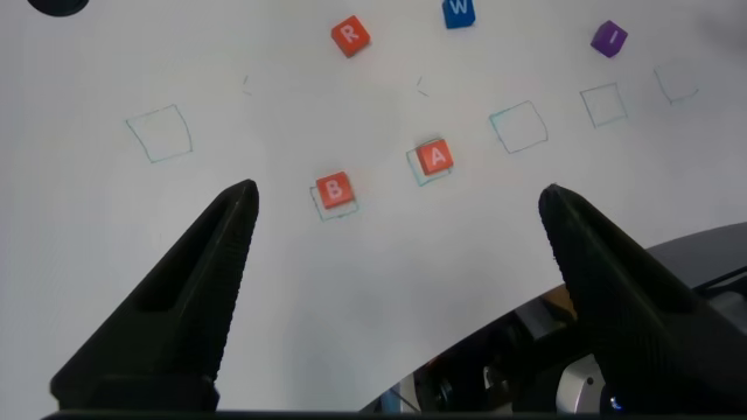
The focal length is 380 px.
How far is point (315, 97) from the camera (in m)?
0.396
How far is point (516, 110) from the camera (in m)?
0.431
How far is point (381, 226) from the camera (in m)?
0.398
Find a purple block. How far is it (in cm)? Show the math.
Position in the image: (611, 35)
Opposite edges: (598, 31), (621, 47)
Apparent span = √((621 - 598)² + (47 - 31)²) = 28 px
Physical span ≈ 3.4 cm
Depth = focal length × physical span / apparent span = 380 × 3.4 / 28 = 46.1 cm
